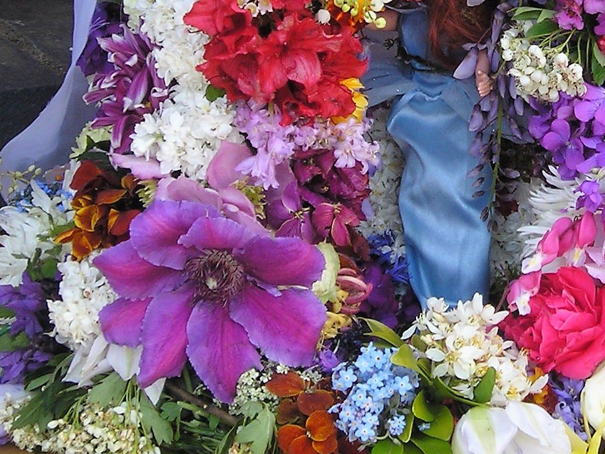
(1) What's the end-to-end length of the magenta clematis flower at x=211, y=296? Give it in m. Answer in JSON.
Solution: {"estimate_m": 0.13}
(2) What's the z-distance of the magenta clematis flower at x=211, y=296 from the camera? Give it in m. Answer in JSON.
Solution: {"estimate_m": 1.33}
(3) Need depth of the doll with red hair from the camera. Give it in m. Answer in JSON.
Solution: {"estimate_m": 1.43}
